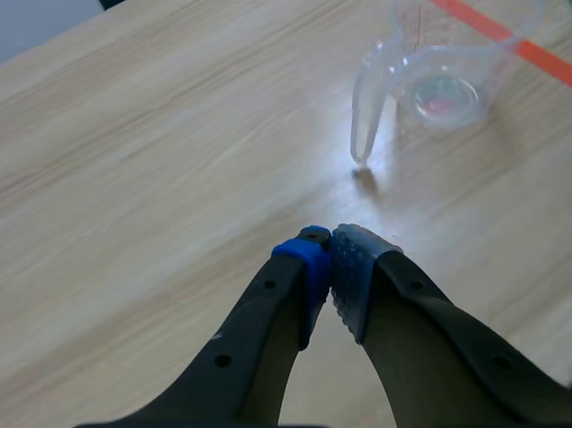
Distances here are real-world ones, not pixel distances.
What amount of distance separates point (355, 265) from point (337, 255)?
12 mm

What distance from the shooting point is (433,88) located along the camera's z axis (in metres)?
0.291

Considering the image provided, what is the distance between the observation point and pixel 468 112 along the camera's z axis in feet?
1.008

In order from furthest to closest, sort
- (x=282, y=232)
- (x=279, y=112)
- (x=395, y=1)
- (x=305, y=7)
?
(x=305, y=7) → (x=395, y=1) → (x=279, y=112) → (x=282, y=232)

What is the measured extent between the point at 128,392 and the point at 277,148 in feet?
0.716

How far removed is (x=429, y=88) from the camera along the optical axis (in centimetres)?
29.2

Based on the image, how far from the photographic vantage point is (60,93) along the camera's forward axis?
0.447 m

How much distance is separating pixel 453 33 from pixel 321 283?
0.342 m

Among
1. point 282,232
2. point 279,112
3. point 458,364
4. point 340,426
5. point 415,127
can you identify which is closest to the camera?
point 458,364

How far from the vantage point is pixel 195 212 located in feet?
1.068

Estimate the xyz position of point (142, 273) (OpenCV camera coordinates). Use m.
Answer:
(-0.111, 0.047, 0.306)

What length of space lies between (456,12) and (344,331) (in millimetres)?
322

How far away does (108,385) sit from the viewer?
26.6 cm

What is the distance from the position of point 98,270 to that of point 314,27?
0.317 metres

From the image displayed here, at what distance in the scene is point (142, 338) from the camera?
27.9 cm

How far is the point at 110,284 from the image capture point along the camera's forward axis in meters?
0.307

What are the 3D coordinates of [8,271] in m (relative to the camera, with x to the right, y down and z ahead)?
(-0.235, 0.049, 0.335)

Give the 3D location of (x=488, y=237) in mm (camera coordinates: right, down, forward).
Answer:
(140, 16, 263)

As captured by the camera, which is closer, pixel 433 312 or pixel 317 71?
pixel 433 312

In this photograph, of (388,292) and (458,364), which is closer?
(458,364)

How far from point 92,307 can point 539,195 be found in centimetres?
34.1

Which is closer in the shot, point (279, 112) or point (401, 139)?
point (401, 139)

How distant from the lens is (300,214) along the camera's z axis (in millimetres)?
304
